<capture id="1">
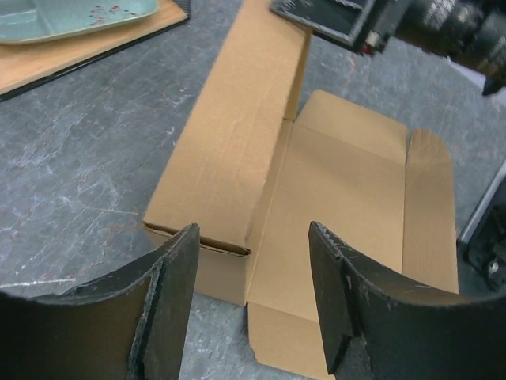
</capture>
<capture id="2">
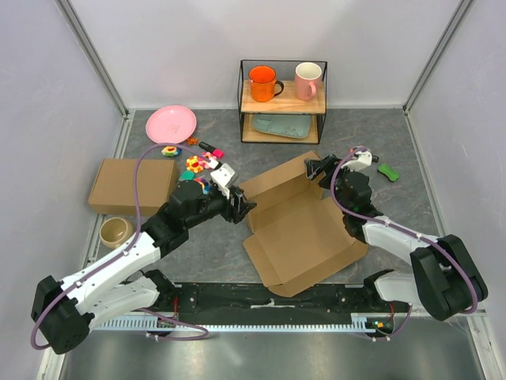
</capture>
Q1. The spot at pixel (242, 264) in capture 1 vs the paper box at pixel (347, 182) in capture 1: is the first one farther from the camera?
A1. No.

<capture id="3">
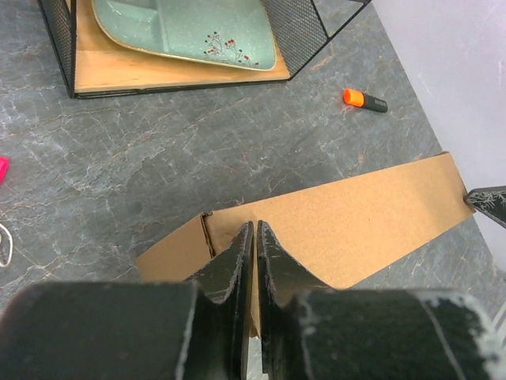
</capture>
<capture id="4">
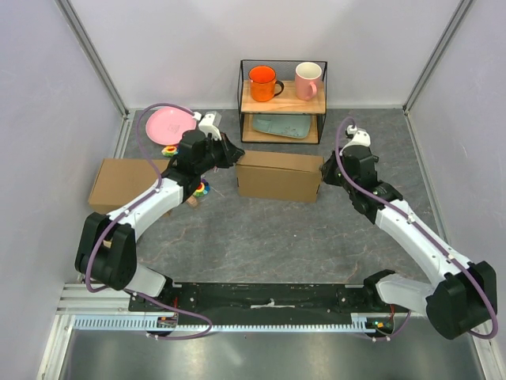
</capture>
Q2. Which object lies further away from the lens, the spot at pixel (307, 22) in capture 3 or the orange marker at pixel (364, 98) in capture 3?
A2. The orange marker at pixel (364, 98) in capture 3.

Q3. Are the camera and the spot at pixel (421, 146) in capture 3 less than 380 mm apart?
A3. No.

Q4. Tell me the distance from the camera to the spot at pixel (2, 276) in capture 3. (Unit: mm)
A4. 241 mm.

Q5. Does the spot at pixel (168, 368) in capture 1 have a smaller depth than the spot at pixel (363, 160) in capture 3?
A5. Yes.

